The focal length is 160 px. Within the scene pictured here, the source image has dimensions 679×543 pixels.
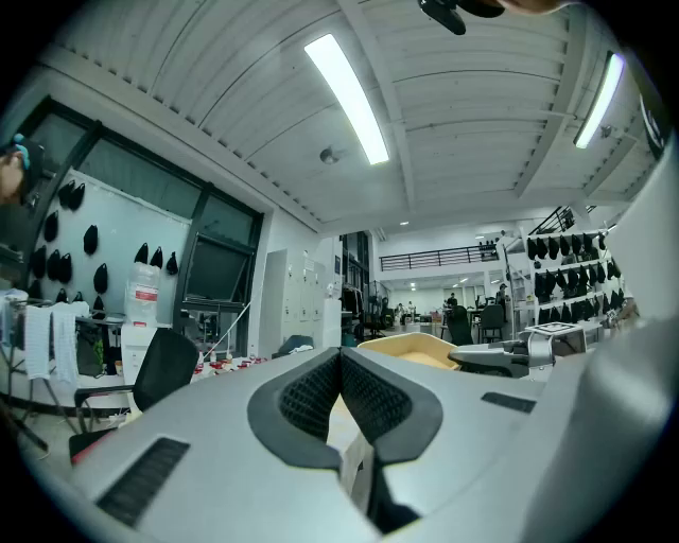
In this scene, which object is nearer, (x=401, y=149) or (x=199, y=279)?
(x=401, y=149)

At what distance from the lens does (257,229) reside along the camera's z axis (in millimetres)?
2709

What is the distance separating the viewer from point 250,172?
2.095m

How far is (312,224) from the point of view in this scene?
11.784ft

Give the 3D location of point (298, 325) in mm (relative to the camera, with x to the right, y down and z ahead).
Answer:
(-605, 828, 2267)

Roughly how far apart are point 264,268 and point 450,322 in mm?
3008

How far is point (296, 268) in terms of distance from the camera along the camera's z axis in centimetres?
235.4

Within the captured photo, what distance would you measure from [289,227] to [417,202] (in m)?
2.616

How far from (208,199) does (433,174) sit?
11.727ft

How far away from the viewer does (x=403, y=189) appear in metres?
2.579

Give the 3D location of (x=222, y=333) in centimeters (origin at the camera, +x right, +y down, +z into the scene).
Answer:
(-177.7, 97.8, 202.7)

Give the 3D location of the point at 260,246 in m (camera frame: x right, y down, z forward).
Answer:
(-1.350, -0.389, 2.571)

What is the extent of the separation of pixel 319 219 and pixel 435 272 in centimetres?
550.1

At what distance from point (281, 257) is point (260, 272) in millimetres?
499

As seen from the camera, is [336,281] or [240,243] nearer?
[240,243]

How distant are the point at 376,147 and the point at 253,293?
262.2 cm

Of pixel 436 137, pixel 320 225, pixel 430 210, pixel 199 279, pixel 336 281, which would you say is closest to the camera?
pixel 436 137

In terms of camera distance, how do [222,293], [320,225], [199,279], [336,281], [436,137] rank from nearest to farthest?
[436,137] < [199,279] < [222,293] < [320,225] < [336,281]

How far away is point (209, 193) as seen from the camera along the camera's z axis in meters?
1.876

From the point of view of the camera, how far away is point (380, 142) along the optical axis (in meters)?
1.380

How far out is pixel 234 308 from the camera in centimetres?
216.9

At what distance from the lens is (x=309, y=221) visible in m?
3.479

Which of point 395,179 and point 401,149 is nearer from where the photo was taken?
point 401,149
